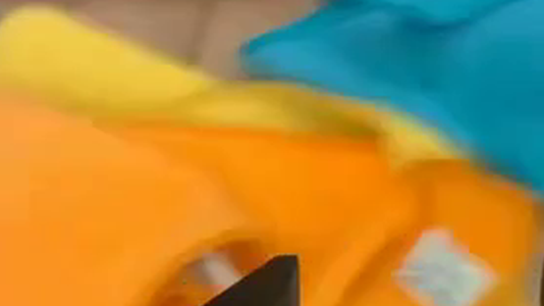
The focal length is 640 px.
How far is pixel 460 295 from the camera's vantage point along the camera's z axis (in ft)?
0.66

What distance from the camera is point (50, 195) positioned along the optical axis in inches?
9.35

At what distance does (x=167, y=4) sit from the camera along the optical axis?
0.32m

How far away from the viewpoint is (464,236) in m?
0.21

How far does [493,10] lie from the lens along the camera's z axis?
0.25 m

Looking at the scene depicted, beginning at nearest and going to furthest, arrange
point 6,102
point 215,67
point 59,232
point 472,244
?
point 472,244 → point 59,232 → point 6,102 → point 215,67

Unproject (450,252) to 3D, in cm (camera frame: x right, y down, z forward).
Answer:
(5.9, 3.3, 20.5)

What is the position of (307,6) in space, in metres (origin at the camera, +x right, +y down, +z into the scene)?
(0.017, -0.067, 0.297)

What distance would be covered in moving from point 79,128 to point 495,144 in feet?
0.52

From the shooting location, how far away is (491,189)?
0.22m

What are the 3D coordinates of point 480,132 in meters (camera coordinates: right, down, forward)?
(0.082, -0.008, 0.241)

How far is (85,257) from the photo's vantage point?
22.6cm

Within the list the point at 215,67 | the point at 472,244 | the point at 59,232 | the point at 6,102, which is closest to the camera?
the point at 472,244

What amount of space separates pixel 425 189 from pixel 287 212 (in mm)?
49

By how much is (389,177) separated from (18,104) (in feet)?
0.47

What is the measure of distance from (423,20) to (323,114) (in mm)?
56

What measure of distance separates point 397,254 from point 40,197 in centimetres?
12.6

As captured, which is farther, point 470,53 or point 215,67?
point 215,67

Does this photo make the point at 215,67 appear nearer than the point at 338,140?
No

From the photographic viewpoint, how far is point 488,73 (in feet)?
0.80

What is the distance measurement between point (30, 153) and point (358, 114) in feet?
0.39

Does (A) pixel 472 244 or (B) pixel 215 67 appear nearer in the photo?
(A) pixel 472 244

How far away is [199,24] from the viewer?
30.8 cm
